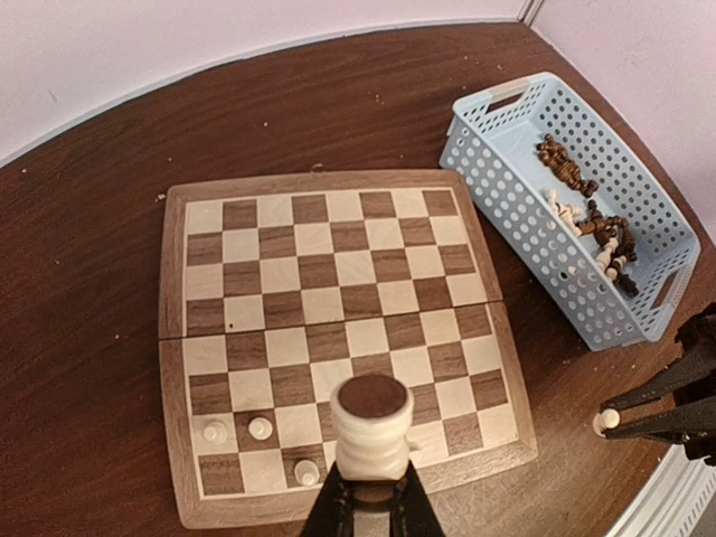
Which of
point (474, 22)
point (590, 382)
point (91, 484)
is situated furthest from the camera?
point (474, 22)

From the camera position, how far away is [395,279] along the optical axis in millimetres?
310

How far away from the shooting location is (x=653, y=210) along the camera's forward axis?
0.377 m

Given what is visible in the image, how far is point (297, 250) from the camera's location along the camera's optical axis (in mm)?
304

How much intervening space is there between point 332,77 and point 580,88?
45.5 cm

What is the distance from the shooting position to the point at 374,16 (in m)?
0.494

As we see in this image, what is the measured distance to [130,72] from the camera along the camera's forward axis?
360 mm

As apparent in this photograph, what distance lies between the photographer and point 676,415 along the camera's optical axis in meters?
0.158

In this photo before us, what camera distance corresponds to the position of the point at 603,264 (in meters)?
0.371

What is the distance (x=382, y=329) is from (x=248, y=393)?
112 mm

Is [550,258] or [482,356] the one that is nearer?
[482,356]

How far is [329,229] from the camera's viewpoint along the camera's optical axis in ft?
1.041

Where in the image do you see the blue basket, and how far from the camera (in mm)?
(526, 213), 326 mm

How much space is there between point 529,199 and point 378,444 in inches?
11.80

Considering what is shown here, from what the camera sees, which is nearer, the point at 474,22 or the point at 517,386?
the point at 517,386

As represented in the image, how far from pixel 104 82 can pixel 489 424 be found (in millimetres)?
565

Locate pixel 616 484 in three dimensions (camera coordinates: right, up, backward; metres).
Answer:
(0.259, -0.214, -0.294)

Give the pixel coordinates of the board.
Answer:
(336, 302)

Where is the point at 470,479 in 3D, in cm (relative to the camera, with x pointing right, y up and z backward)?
(7.9, -15.5, -25.8)
